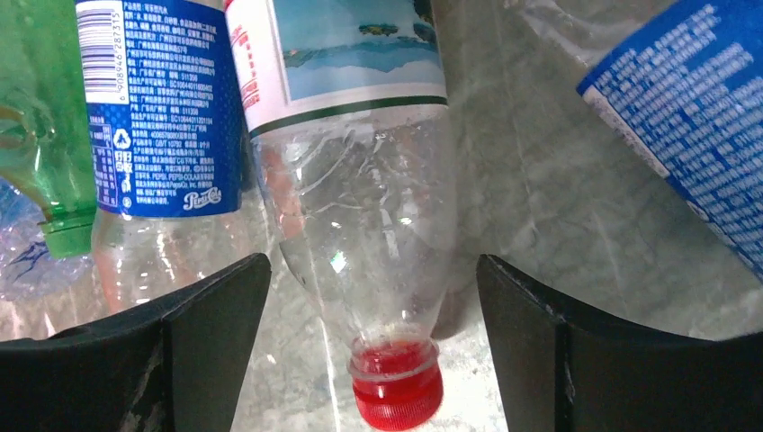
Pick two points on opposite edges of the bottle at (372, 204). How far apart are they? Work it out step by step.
Real span: about 5.8 cm
Opposite edges: (276, 222), (454, 189)
Apparent span = sqrt((454 - 276)^2 + (222 - 189)^2) = 181 px
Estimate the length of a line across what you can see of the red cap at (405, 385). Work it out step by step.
Real span: about 2.9 cm
Opposite edges: (356, 394), (442, 379)
Apparent span = sqrt((442 - 356)^2 + (394 - 379)^2) = 87 px
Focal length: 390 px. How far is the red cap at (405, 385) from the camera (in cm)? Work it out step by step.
Depth = focal length * real span / apparent span = 390 * 2.9 / 87 = 13.0 cm
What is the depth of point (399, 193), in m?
0.115
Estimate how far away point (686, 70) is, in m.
0.093
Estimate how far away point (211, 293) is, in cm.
10.4
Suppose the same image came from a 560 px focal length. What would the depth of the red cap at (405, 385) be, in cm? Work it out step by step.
Depth = focal length * real span / apparent span = 560 * 2.9 / 87 = 18.7 cm
